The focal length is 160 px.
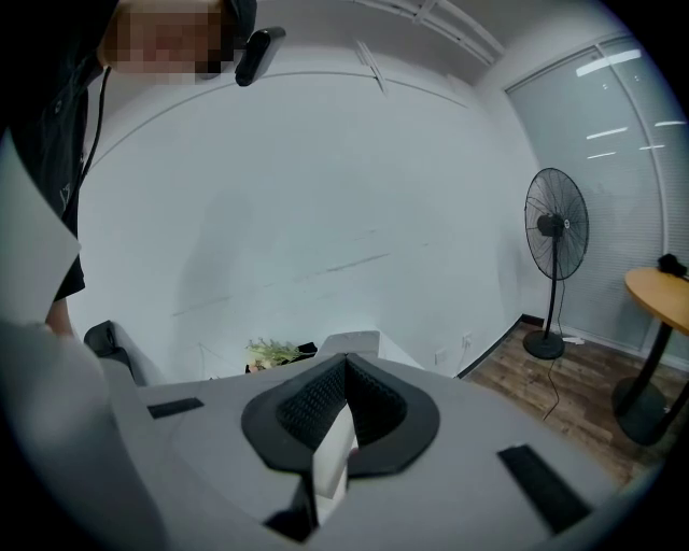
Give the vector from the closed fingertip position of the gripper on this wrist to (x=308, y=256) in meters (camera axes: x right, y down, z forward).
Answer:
(-0.141, -0.122, 0.527)

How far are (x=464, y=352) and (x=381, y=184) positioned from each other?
124.7 cm

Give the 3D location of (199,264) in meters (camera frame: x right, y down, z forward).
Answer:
(-0.580, -0.039, 0.518)

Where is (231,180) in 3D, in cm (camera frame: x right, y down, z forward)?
(-45.7, -37.8, 52.1)

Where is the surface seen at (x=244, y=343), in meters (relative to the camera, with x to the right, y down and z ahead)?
(-0.423, 0.294, 0.589)

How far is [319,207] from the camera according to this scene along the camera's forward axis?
0.625m

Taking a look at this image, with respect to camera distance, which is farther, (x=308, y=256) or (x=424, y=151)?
(x=424, y=151)

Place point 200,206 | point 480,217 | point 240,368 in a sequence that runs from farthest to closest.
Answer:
point 480,217
point 240,368
point 200,206

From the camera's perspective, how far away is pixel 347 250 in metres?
0.672

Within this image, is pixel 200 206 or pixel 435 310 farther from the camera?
pixel 435 310

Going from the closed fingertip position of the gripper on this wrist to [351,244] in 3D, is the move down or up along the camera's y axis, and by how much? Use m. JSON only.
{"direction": "up", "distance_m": 0.176}

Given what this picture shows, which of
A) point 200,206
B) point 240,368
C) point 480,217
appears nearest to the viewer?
point 200,206

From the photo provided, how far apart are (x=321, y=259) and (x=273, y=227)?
0.226 metres

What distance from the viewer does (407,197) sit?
0.724 m

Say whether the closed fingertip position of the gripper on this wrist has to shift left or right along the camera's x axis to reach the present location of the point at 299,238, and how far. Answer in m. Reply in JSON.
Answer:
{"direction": "left", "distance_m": 0.173}

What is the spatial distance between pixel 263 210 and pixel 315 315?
0.476 m

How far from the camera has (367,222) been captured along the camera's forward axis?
0.683 metres

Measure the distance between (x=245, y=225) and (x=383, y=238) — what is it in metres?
0.578

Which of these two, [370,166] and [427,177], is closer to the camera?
[370,166]

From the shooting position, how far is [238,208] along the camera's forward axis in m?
0.543

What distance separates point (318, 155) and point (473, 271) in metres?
1.110

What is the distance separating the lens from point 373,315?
0.729 m

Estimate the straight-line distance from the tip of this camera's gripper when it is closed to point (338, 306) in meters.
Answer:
0.583

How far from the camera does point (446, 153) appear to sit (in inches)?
30.32

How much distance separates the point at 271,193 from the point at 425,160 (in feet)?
2.662

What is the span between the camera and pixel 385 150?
2.209 feet

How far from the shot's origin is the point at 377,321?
738 mm
